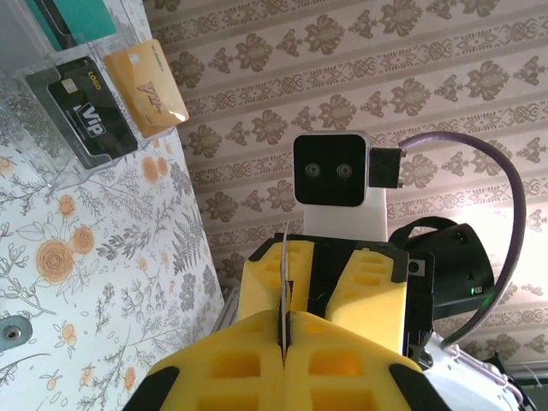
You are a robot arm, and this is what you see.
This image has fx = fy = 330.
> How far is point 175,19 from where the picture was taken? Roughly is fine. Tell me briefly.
It's 628 millimeters away.
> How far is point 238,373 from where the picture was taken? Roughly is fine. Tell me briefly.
It's 71 millimeters away.
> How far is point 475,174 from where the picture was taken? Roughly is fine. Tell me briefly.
It's 637 millimeters away.
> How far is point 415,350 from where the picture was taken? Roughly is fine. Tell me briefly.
It's 182 millimeters away.
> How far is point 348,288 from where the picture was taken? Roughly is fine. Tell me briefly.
It's 123 millimeters away.
